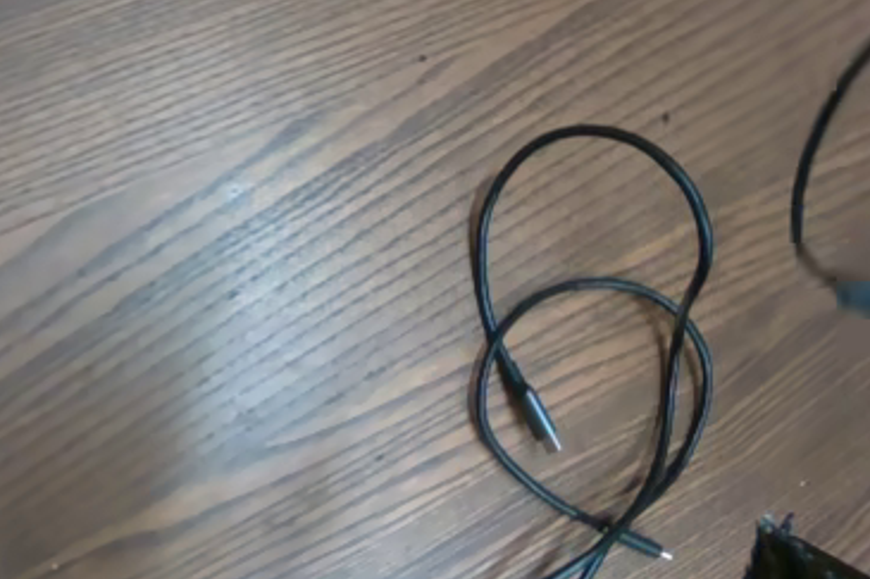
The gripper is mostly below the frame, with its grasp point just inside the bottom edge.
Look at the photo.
In the left-right direction, the small plug at x=864, y=299 is displaced from the claw by 25.5 cm to the right.
Along the gripper's pointing direction, the small plug at x=864, y=299 lies ahead of the fingertips by 29.4 cm.
